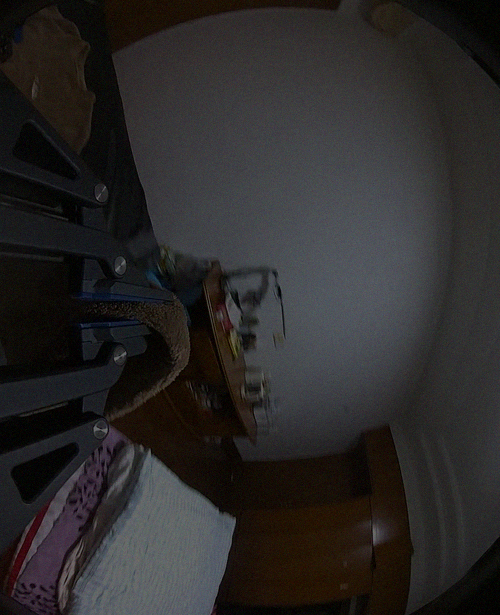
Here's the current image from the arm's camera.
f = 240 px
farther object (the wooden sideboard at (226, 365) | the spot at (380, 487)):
The spot at (380, 487).
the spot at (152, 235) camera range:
0.6 m.
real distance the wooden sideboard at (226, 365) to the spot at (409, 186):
2.1 m.
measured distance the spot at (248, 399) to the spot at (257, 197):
1.9 m.
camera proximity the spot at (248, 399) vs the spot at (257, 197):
The spot at (257, 197).
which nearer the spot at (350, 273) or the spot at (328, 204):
The spot at (328, 204).
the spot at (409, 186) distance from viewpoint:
1.3 m.
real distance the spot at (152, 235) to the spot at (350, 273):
1.7 m.
